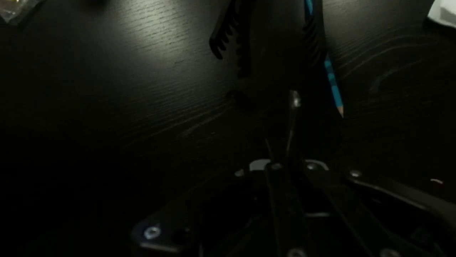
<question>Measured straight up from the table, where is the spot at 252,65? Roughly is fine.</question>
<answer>0 cm.</answer>
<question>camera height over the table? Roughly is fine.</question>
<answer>32 cm.</answer>
